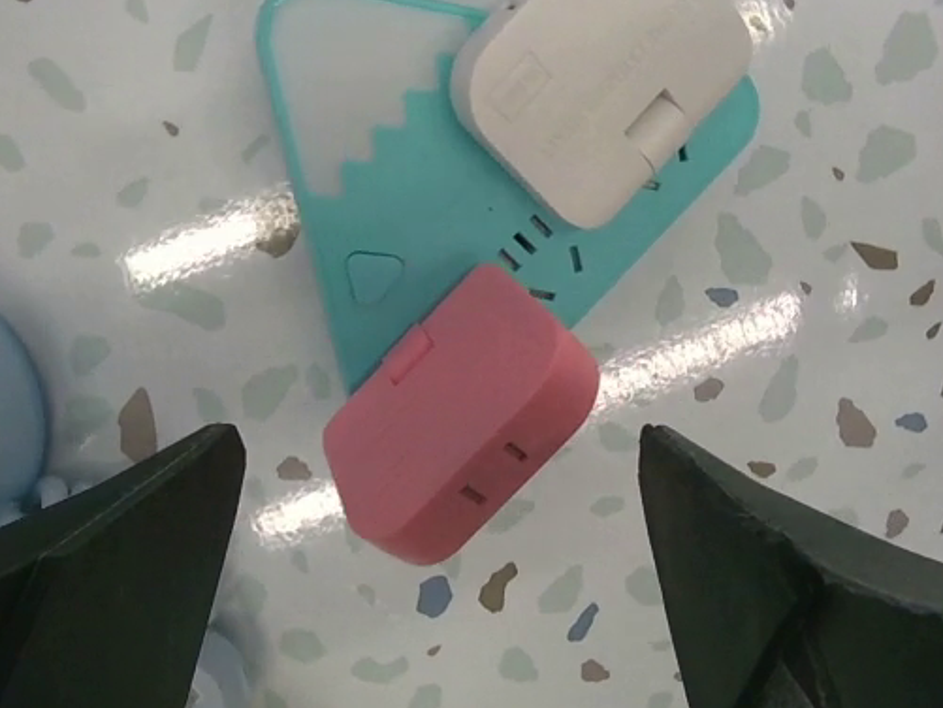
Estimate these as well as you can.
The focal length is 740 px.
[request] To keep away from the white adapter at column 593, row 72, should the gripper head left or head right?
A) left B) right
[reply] A
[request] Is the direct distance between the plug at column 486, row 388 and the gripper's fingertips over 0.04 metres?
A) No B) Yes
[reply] A
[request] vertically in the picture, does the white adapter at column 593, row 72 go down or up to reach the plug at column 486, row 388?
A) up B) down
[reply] B
